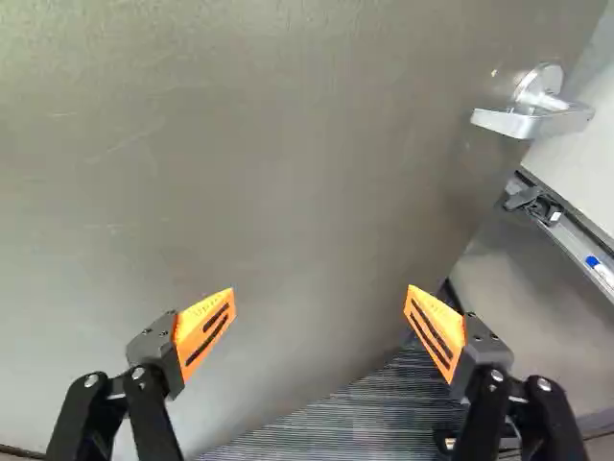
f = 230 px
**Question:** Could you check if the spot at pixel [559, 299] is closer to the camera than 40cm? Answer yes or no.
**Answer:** no

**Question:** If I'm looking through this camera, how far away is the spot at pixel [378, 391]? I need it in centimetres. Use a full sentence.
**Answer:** The spot at pixel [378, 391] lies at roughly 91.6cm from the camera.

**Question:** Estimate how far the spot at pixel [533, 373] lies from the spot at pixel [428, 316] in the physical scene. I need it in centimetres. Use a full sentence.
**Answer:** A string stretched from the spot at pixel [428, 316] to the spot at pixel [533, 373] would measure 106.8cm.

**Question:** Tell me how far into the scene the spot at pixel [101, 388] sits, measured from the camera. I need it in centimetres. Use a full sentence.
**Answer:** The camera is separated from the spot at pixel [101, 388] by 9.7cm.

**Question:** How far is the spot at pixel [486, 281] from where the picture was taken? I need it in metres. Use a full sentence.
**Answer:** The estimated depth of the spot at pixel [486, 281] from the camera is 1.088m.

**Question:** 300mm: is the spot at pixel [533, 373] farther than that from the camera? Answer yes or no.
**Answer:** yes

